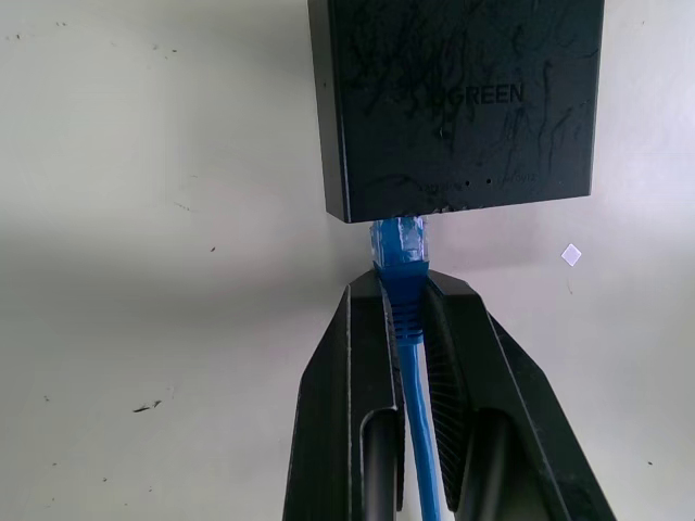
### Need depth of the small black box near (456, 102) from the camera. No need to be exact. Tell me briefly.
The distance from the camera to the small black box near (456, 102) is 0.07 meters.

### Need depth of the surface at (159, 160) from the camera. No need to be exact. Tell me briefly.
The distance from the camera to the surface at (159, 160) is 0.09 meters.

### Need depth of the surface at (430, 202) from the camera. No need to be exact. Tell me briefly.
The distance from the camera to the surface at (430, 202) is 0.07 meters.

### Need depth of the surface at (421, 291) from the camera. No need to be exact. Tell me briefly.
The distance from the camera to the surface at (421, 291) is 0.09 meters.

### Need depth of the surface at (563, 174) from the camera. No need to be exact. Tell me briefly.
The distance from the camera to the surface at (563, 174) is 0.08 meters.

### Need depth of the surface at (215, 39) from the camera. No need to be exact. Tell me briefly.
The distance from the camera to the surface at (215, 39) is 0.09 meters.

